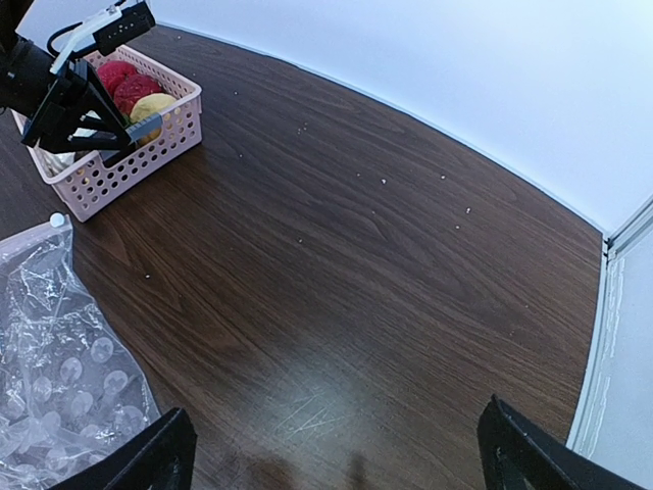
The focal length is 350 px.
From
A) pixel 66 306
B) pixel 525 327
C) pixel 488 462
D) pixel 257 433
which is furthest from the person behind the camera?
pixel 525 327

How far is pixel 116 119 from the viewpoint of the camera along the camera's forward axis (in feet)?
0.892

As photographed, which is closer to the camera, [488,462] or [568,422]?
[488,462]

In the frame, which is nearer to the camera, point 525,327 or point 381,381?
point 381,381

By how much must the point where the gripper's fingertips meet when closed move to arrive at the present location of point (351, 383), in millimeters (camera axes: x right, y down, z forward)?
(15, 66, 189)

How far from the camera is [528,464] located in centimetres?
6.0

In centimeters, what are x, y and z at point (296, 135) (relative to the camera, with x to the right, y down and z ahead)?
(-4.7, -14.5, 45.2)

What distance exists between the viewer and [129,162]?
346 millimetres

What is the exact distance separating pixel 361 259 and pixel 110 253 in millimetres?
270

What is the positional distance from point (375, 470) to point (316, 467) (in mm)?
49

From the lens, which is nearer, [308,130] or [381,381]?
[381,381]

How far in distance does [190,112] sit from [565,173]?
53.1 centimetres

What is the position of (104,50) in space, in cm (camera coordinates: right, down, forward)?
(-18.7, -15.8, 21.1)

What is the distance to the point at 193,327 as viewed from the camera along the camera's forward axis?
0.957 feet

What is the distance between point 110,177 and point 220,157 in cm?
14.1

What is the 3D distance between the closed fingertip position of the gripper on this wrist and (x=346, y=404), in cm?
19.5

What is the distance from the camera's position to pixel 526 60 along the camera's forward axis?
1.219 ft

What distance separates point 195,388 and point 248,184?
0.233 metres

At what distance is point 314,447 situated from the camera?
0.246 meters

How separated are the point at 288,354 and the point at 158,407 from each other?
0.125 metres

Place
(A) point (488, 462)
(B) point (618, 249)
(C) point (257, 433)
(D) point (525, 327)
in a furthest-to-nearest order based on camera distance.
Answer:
(B) point (618, 249) > (D) point (525, 327) > (C) point (257, 433) > (A) point (488, 462)

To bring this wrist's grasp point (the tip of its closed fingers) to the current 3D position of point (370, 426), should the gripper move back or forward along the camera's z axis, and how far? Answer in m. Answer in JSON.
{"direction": "forward", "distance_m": 0.169}

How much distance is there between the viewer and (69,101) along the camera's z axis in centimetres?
21.0

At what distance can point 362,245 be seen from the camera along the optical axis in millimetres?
362

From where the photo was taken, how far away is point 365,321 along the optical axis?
31.4 cm

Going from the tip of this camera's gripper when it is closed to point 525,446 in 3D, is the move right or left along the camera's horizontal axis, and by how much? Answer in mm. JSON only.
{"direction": "right", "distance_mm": 44}

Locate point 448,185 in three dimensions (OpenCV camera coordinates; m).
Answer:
(0.152, -0.075, 0.430)
